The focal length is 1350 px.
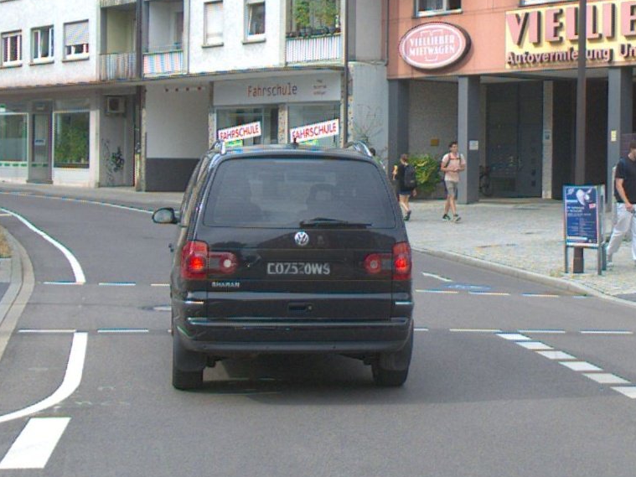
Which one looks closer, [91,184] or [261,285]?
[261,285]

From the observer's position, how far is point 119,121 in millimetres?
53570

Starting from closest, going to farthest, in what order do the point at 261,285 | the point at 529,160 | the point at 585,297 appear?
the point at 261,285
the point at 585,297
the point at 529,160

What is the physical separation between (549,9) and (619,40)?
2.55 metres

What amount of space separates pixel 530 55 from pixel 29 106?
28330 mm

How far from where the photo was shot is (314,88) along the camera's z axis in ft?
138

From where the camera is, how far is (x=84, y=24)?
54410 millimetres

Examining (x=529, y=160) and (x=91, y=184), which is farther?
(x=91, y=184)

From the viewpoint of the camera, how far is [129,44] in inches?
2105

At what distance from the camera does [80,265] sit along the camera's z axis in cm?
2056

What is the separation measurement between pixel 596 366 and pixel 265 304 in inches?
144

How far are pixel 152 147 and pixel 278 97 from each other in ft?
28.2

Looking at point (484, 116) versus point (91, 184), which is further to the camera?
point (91, 184)

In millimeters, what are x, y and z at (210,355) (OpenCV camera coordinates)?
(-698, 727, 8914)

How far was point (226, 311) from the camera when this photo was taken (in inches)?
352

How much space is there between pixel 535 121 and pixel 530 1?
925 cm

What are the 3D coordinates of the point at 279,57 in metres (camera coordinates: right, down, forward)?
(-1.25, -5.57, 43.48)

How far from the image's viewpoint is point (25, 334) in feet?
43.1

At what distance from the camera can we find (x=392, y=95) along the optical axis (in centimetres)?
4111

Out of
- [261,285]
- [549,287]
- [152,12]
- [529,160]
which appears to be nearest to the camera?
[261,285]

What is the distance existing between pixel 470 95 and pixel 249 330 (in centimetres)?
3035

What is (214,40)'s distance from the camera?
46684mm

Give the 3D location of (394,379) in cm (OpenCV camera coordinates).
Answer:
(55, 96, 971)
